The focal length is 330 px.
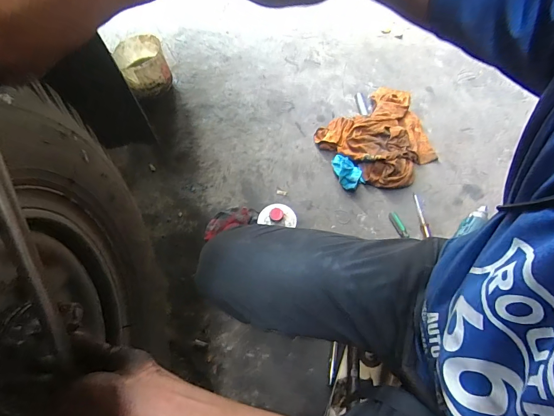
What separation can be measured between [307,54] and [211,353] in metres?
1.024

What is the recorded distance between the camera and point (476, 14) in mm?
231

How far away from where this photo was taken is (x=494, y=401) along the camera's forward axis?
28.2 cm

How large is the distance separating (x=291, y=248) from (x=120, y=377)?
257mm

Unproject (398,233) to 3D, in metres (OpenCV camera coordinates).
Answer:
(0.323, 0.068, 0.887)

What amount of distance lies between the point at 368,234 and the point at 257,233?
483 mm

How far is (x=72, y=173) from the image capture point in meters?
0.480

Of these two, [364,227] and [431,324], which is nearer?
[431,324]

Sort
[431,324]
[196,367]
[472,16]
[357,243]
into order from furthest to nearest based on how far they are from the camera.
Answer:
[196,367]
[357,243]
[431,324]
[472,16]

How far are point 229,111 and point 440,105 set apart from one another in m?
0.695

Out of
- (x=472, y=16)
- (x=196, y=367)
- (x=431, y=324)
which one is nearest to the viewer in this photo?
(x=472, y=16)

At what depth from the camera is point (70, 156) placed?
470 mm

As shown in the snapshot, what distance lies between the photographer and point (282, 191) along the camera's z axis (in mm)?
960

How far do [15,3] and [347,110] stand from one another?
1034mm

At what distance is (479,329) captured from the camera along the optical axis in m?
0.269

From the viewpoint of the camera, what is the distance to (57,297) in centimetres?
49.5

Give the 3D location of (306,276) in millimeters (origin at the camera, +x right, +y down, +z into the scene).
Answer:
(41, 94, 459)

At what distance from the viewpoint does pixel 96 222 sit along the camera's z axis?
0.550 metres

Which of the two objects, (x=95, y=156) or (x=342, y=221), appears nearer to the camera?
(x=95, y=156)

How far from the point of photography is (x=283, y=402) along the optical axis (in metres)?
0.699

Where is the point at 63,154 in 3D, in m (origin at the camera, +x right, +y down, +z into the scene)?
(-0.291, -0.072, 0.453)

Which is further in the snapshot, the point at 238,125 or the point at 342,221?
the point at 238,125
